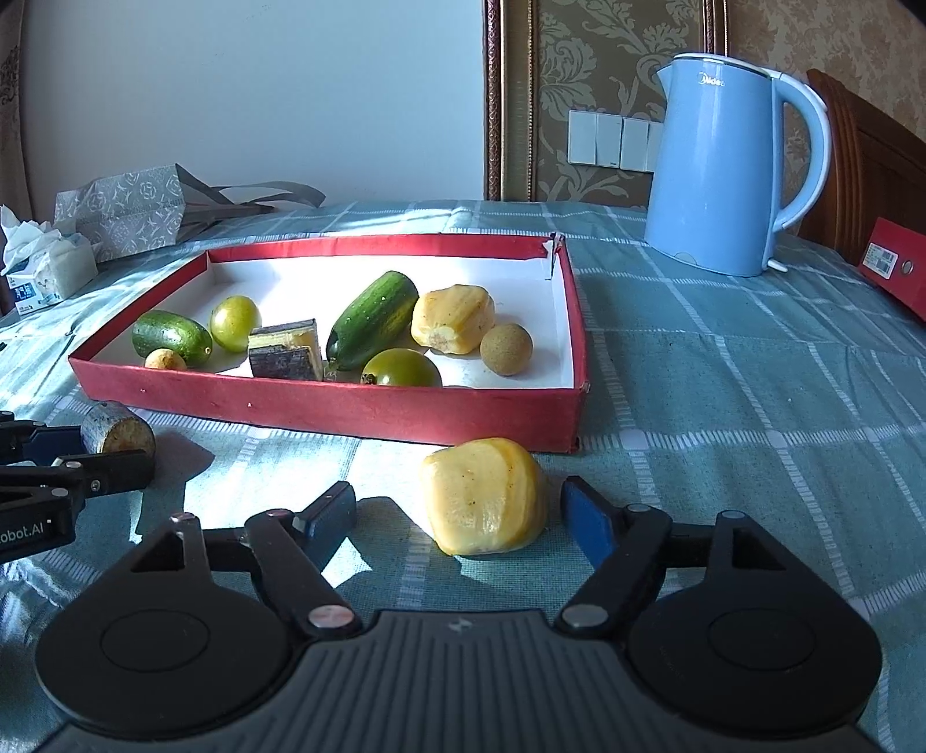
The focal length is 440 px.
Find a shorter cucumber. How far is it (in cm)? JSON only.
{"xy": [155, 331], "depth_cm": 22.3}
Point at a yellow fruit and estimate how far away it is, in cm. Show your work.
Pixel: (484, 487)
Opposite edges: (426, 509), (543, 484)
Apparent size = sqrt((543 - 426)**2 + (509 - 484)**2) = 120 px
Physical size ~ 3.9 cm
Distance = focal length * physical size / apparent size = 440 * 3.9 / 120 = 14.3 cm
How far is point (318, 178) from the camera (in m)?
0.691
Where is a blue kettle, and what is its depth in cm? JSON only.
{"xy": [715, 215], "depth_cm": 35.8}
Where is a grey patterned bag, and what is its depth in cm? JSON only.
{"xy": [155, 207], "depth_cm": 46.3}
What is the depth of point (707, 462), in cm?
17.6
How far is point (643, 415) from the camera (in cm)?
20.3
